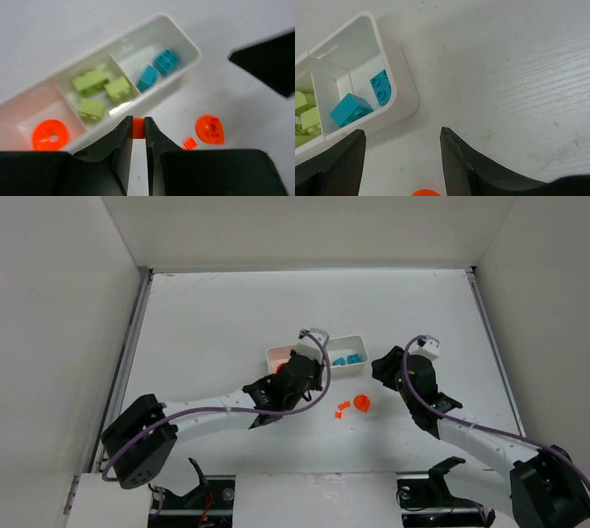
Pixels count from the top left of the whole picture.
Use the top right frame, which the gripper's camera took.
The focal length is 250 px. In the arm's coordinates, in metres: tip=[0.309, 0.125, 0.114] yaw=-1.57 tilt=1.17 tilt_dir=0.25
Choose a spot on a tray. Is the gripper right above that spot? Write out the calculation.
Tray: at (405, 97)
Spot straight below the gripper: (458, 141)
Error right in the picture ≈ -0.030 m
Error up in the picture ≈ 0.037 m
Picture right, in the arm's axes = (cos(yaw), sin(yaw)) = (cos(-1.57), sin(-1.57)) = (0.001, -1.000)
Picture up, in the arm's axes = (-sin(yaw), cos(yaw)) = (1.000, 0.001)
Move = error right × picture right + error up × picture up = -0.030 × (0.001, -1.000) + 0.037 × (1.000, 0.001) = (0.037, 0.030) m
New position = tip + move = (0.309, 0.125) + (0.037, 0.030) = (0.346, 0.155) m
Length of the move = √(0.037² + 0.030²) = 0.048 m
Lined up (within 0.02 m)? 0.048 ≥ 0.02, so no
